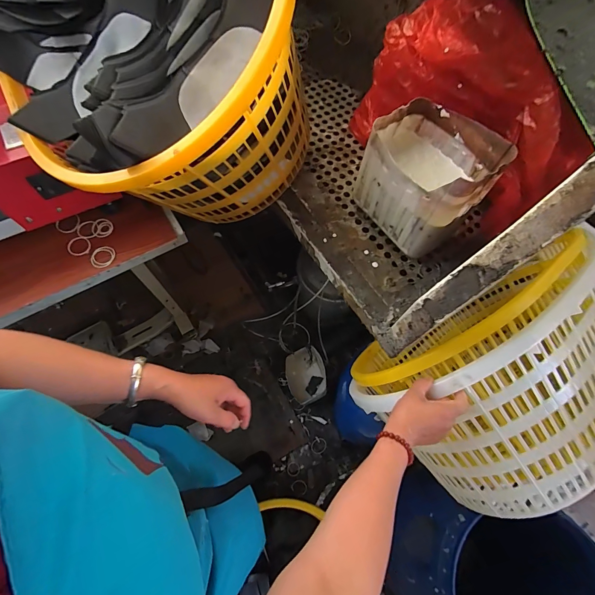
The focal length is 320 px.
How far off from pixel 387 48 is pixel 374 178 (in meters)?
0.238

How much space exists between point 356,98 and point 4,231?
836mm

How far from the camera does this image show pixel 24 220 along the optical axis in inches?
25.23

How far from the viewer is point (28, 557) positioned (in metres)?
0.163

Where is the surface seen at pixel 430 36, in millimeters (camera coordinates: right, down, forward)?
(206, -402, 494)

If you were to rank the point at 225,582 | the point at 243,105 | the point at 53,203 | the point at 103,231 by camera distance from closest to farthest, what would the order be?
the point at 243,105, the point at 225,582, the point at 53,203, the point at 103,231

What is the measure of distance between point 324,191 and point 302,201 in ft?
0.177

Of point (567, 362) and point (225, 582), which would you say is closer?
point (225, 582)

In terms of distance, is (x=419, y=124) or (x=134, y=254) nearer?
(x=419, y=124)

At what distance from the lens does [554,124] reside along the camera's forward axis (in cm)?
48.5

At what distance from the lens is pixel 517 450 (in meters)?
0.523

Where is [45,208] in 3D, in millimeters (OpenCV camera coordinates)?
(-502, -178, 639)

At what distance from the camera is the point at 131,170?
394 mm

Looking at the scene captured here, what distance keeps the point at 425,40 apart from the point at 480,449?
666 millimetres

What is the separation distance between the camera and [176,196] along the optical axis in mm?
504

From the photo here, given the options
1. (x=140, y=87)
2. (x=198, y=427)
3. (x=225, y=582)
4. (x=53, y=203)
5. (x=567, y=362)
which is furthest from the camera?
(x=198, y=427)

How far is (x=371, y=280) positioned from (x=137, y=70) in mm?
467

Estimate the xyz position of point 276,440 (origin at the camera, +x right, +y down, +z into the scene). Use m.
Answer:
(-0.078, 0.538, 1.209)

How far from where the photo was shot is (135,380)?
385 millimetres

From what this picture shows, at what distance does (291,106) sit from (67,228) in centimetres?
56.6

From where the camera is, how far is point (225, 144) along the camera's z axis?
430mm

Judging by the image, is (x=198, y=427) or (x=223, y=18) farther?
(x=198, y=427)

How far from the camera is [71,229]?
2.340 feet
